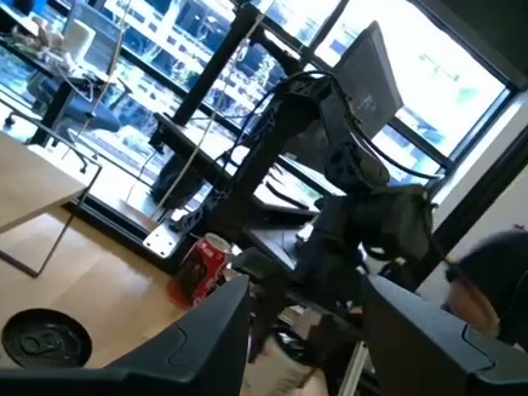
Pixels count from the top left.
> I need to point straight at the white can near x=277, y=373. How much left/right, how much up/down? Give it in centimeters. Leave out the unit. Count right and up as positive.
(-0.2, -22.9)
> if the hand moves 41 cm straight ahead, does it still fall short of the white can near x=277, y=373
nope
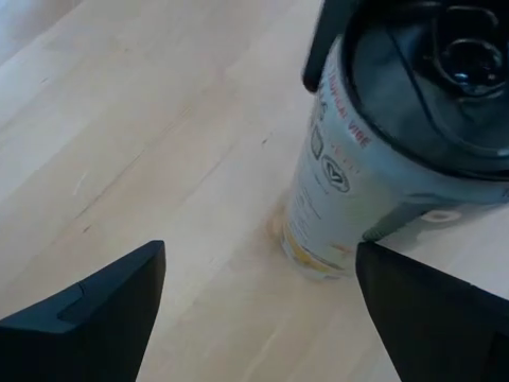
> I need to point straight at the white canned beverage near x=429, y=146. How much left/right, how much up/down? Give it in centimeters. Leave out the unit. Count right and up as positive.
(3.4, 4.0)
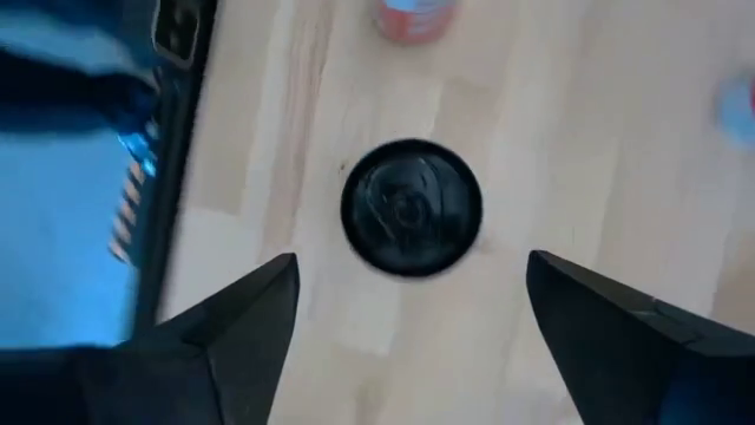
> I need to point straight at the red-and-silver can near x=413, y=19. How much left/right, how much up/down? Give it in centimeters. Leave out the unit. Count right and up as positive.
(1.3, 8.5)
